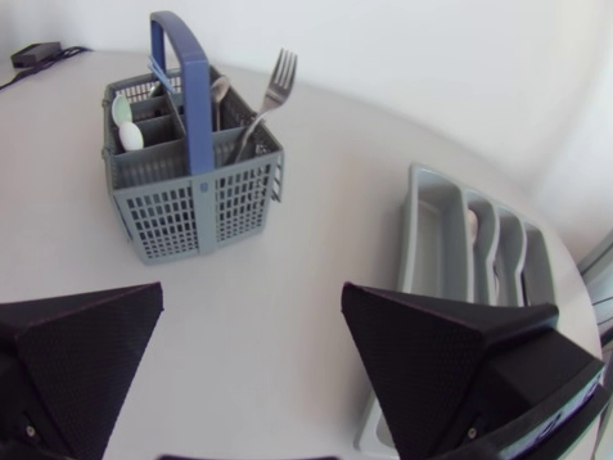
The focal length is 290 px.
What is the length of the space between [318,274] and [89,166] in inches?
14.11

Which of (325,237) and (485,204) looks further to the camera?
(485,204)

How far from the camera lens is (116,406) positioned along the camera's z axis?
59mm

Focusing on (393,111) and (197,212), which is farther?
(393,111)

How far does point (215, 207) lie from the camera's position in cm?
24.5

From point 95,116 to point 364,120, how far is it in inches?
20.80

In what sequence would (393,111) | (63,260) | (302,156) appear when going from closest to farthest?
(63,260), (302,156), (393,111)

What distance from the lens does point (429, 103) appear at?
564mm

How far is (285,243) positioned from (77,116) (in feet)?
1.569

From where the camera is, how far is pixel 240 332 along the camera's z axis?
25.9 centimetres

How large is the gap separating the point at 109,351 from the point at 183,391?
0.195 meters

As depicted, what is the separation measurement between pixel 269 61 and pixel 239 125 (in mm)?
411

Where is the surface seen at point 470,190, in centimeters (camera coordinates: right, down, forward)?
(24.6, -5.3, 38.1)

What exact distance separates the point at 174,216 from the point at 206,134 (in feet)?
0.273

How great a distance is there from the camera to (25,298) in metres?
0.202

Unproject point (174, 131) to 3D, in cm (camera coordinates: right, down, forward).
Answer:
(-13.1, -9.9, 26.0)

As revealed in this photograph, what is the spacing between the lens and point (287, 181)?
15.56 inches

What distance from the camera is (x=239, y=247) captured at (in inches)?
12.44

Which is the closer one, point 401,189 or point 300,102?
point 401,189

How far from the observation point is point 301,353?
0.850 feet

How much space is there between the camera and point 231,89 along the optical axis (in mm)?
296

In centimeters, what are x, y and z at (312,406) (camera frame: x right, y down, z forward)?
(1.2, 15.9, 23.0)

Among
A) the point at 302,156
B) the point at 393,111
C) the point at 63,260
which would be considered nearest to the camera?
the point at 63,260
